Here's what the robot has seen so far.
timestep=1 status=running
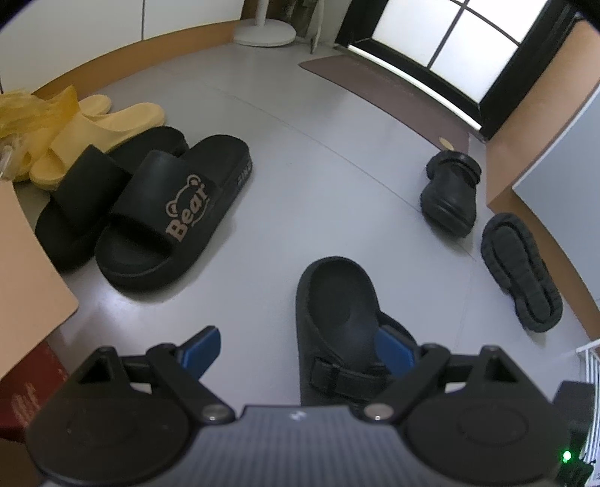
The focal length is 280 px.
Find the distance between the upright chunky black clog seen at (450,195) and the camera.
42.4 centimeters
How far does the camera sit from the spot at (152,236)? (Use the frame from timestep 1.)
28.5 centimeters
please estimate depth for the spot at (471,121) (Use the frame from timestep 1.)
82.7 centimeters
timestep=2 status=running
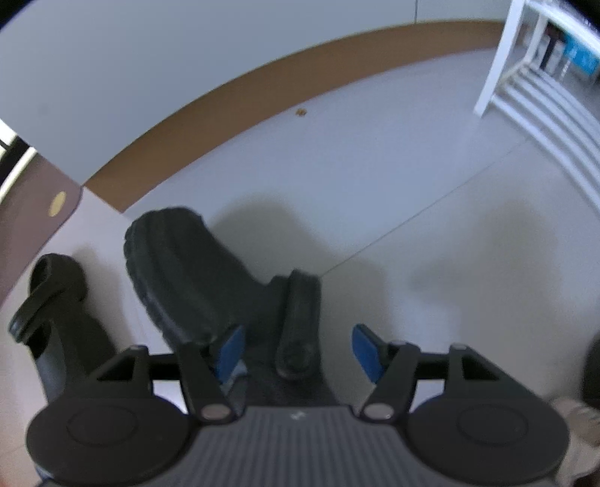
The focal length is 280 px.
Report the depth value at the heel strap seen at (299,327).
15.5 centimeters
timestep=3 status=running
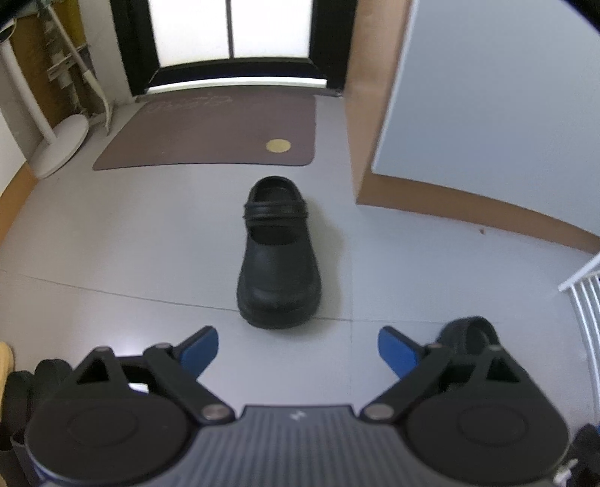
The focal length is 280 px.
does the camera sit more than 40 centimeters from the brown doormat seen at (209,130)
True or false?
True
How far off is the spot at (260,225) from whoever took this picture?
33.4 centimeters
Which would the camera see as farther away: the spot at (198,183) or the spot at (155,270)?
The spot at (198,183)
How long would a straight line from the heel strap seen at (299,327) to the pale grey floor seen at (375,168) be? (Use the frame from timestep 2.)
21.4 centimeters
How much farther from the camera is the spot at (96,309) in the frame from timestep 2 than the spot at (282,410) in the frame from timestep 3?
23.9 centimeters
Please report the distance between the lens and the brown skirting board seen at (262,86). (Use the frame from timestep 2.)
28.0 centimeters
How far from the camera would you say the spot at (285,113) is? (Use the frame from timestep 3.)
64.9 centimeters
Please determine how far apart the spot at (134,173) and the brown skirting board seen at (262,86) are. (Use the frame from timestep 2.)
19.0 centimeters
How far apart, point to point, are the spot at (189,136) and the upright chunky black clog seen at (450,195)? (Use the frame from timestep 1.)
46.8 centimeters
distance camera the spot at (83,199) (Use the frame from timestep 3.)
49.1 centimeters
